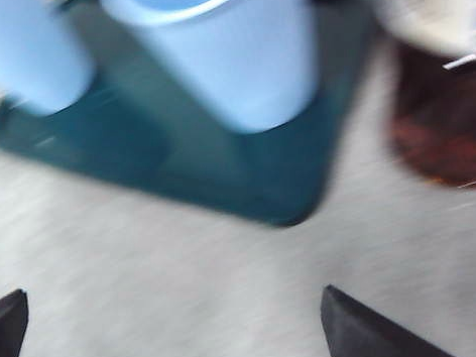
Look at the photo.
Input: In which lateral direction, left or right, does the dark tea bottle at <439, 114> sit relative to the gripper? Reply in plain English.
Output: From the hand's current position, the dark tea bottle at <439, 114> is to the right.
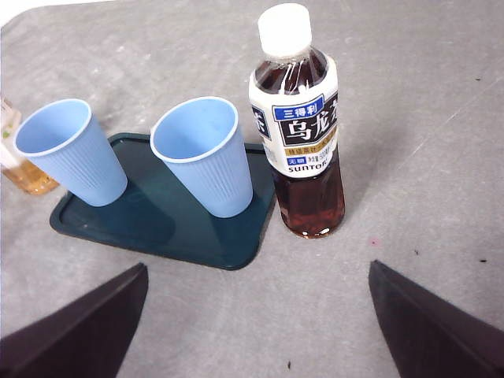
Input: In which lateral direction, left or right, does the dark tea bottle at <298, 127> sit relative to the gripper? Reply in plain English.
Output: From the hand's current position, the dark tea bottle at <298, 127> is to the right.
